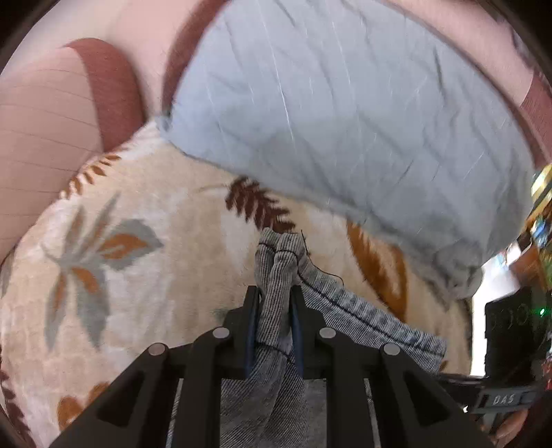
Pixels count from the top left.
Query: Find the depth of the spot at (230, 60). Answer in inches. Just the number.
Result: 7.9
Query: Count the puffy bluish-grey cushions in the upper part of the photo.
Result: There is one puffy bluish-grey cushion.
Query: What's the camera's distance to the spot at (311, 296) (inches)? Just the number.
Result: 4.9
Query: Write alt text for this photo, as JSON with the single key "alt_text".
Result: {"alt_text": "A black gripper pinches a dark grey piece of fabric above a beige leaf-patterned cloth, with a bluish-grey cushion behind."}
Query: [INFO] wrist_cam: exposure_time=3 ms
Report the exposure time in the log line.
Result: The exposure time is 3 ms.
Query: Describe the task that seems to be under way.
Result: A gripper seems to be picking up or folding a piece of dark grey fabric.
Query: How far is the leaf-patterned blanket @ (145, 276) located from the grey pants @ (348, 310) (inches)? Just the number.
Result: 6.6
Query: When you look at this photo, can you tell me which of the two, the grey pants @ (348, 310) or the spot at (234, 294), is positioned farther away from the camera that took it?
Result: spot at (234, 294)
